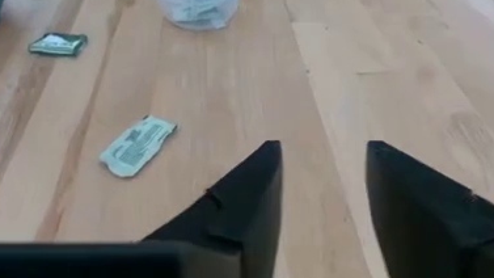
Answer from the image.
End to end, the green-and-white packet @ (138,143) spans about 2.2 inches.
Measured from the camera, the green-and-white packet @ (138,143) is 12.4 inches away.
